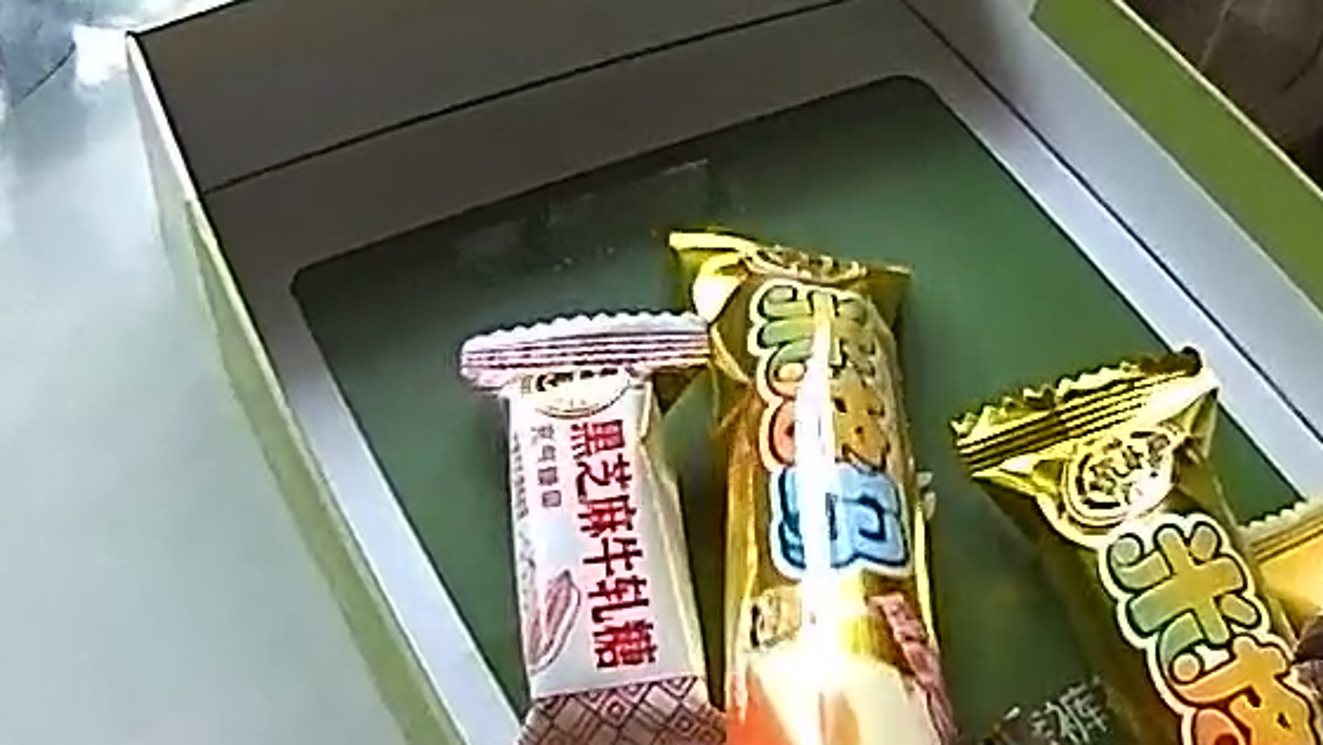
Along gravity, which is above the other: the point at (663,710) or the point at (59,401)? The point at (663,710).
